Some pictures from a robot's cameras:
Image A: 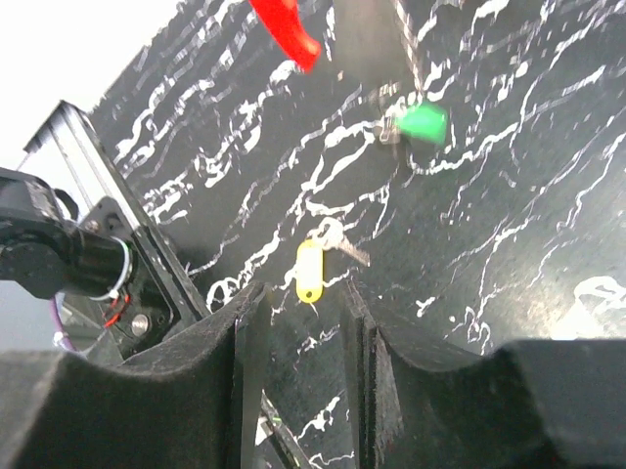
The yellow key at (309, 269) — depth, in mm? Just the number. 299
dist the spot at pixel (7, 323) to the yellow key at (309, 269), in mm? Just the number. 421
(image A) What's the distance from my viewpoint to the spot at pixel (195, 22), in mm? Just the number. 476
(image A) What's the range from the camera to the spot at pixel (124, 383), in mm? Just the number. 42
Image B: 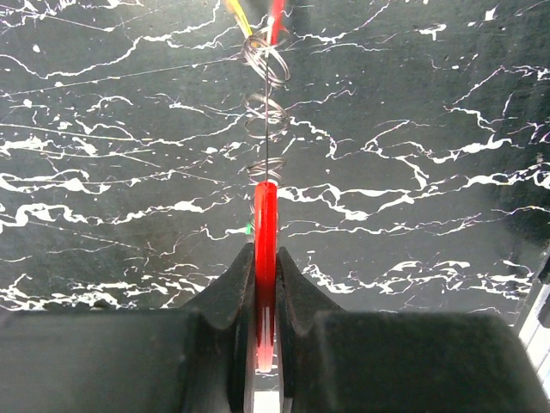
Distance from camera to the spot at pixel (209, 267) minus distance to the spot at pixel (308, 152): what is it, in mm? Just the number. 94
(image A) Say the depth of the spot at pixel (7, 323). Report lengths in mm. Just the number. 470
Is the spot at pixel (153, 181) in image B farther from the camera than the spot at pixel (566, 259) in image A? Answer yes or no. yes
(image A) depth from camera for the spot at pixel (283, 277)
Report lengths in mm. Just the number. 311
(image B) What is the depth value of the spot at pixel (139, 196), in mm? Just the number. 323
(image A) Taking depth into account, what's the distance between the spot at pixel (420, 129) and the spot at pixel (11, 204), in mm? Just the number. 310
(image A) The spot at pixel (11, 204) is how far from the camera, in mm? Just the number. 279
